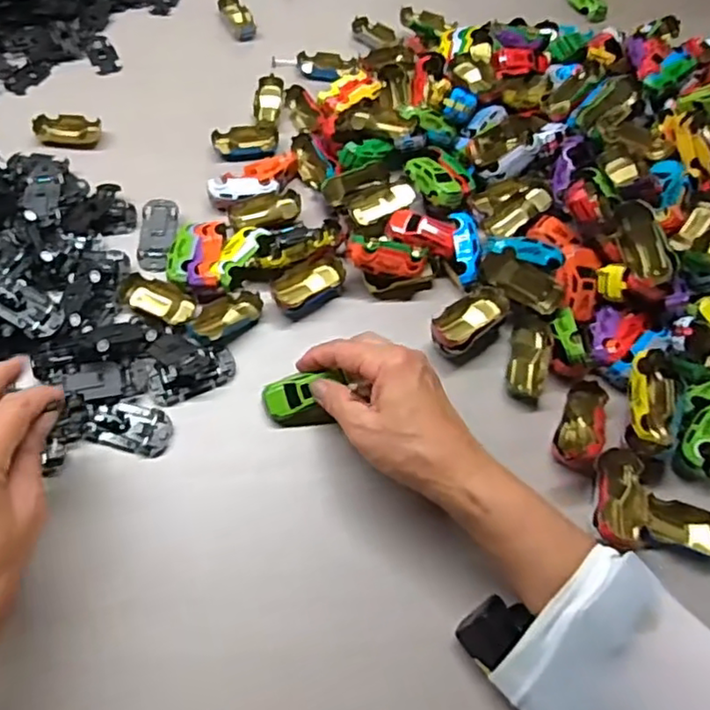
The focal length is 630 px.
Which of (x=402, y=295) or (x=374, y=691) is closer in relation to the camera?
(x=374, y=691)

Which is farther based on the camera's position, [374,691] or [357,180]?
[357,180]

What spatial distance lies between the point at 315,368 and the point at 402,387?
0.264ft

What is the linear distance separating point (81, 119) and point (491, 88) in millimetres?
397

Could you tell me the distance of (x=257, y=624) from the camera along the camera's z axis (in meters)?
0.40

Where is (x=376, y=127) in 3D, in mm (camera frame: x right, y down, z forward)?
(18, -218, 572)

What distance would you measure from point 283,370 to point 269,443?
5.9 cm

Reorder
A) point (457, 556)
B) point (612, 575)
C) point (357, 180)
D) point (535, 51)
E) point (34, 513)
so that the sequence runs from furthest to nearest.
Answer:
point (535, 51), point (357, 180), point (457, 556), point (612, 575), point (34, 513)

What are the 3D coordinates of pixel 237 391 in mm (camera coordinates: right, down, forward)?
(-91, 23, 476)

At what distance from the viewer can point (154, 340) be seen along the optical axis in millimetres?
462

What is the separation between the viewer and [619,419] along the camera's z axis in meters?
0.50

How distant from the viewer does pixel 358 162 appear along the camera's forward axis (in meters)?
0.55

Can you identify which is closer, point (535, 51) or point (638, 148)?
point (638, 148)

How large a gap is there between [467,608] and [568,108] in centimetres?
45.2

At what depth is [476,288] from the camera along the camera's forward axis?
52.0cm

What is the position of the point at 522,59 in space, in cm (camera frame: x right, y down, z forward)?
(16.9, -30.6, 62.4)

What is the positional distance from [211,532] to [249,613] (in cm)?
5.2

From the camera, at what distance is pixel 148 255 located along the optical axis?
0.51 m

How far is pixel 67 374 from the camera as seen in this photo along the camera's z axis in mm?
442

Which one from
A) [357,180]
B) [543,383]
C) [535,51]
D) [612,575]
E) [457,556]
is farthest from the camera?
[535,51]

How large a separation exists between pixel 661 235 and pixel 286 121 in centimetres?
35.2

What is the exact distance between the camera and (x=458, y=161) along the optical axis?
0.58 m

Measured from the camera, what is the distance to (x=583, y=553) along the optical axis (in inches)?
15.47
